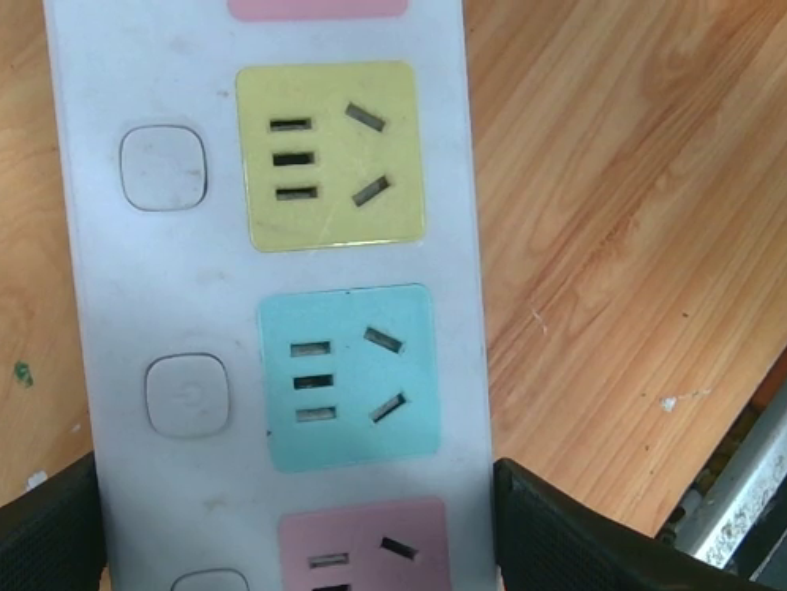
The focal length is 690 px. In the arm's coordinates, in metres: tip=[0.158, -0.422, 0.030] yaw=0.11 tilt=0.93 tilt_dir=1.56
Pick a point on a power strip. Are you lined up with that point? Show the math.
Power strip: at (263, 117)
Where the gripper would land if lowered straight down: (307, 471)
Gap right in the image ≈ -0.014 m
Gap up in the image ≈ 0.066 m
Image right, in the arm's axes = (cos(yaw), sin(yaw)) = (cos(0.11), sin(0.11)) = (0.994, 0.110)
Image up, in the arm's axes = (-sin(yaw), cos(yaw)) = (-0.110, 0.994)
Move = gap right · image right + gap up · image up = -0.014 · (0.994, 0.110) + 0.066 · (-0.110, 0.994) = (-0.021, 0.064) m
New position = tip + move = (0.158, -0.422) + (-0.021, 0.064) = (0.137, -0.358) m
Length of the move = √((-0.021)² + 0.064²) = 0.067 m
Lined up (within 0.02 m)? 0.067 ≥ 0.02, so no
